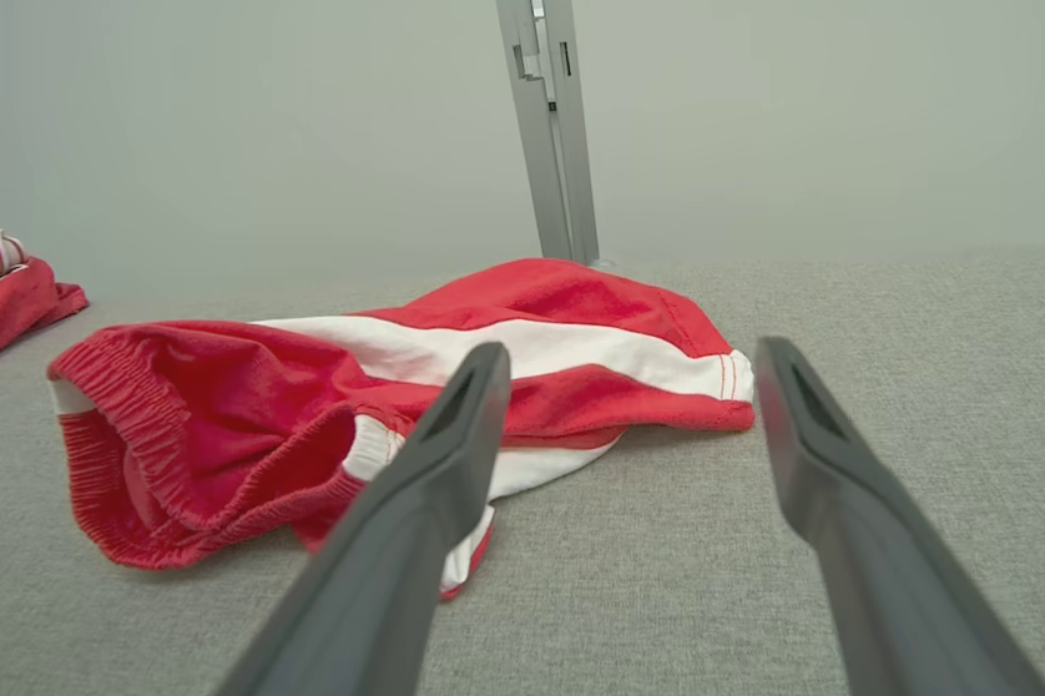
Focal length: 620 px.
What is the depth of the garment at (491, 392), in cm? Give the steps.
Physical size ≈ 28.8 cm
Edge pixels: (69, 461), (737, 352)
Size in pixels = √((737 − 69)² + (461 − 352)²) = 677 px
Distance from the camera = focal length × physical size / size in pixels = 620 × 28.8 / 677 = 26.4 cm
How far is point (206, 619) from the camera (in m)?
0.226
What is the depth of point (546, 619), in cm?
21.5
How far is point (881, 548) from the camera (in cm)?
7.0
